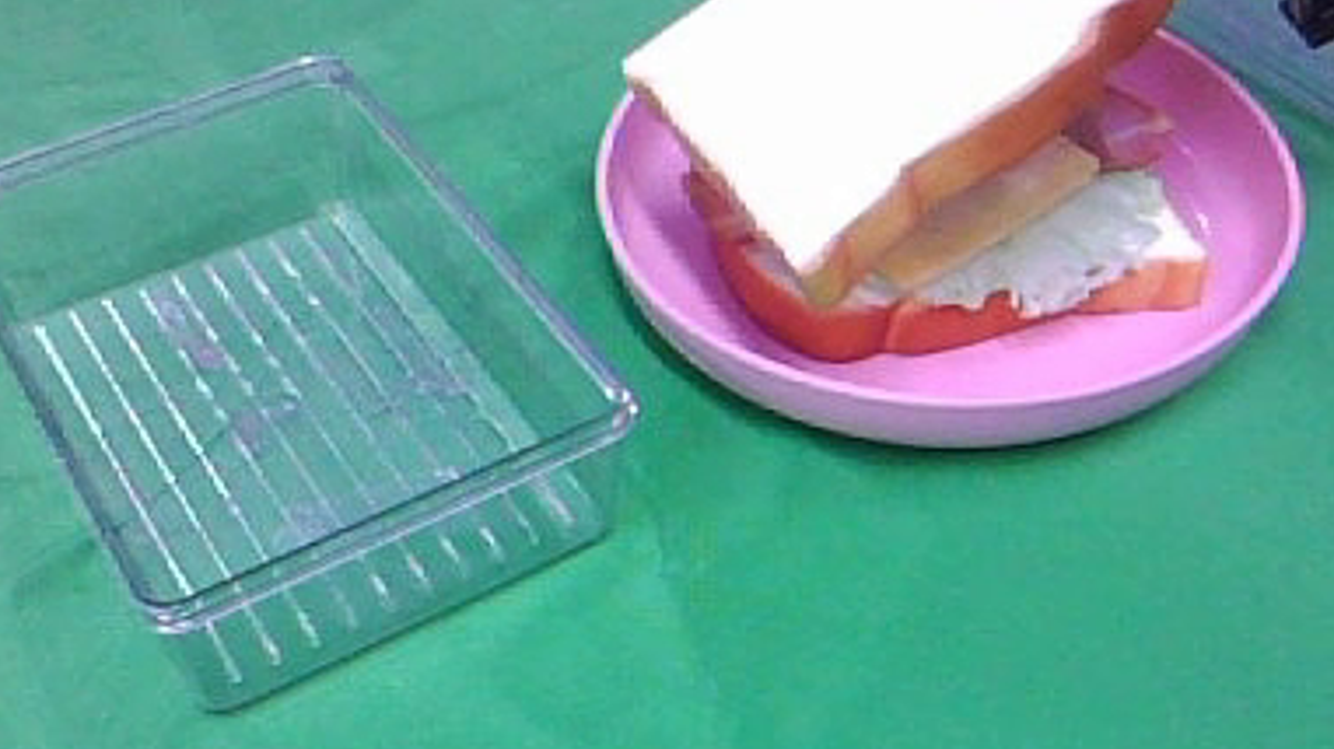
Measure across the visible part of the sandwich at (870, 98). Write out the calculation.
Physical span ≈ 12.3 cm
Endpoints: (678, 133), (1136, 50)
Apparent span = √((1136 − 678)² + (133 − 50)²) = 465 px
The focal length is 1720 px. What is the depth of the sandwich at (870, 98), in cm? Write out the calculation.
Distance = focal length × physical span / apparent span = 1720 × 12.3 / 465 = 45.5 cm
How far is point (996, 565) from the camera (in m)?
0.464
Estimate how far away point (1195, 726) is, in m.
0.429
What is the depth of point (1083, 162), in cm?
52.4
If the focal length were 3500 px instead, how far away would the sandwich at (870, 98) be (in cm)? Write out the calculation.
Distance = focal length × physical span / apparent span = 3500 × 12.3 / 465 = 92.6 cm
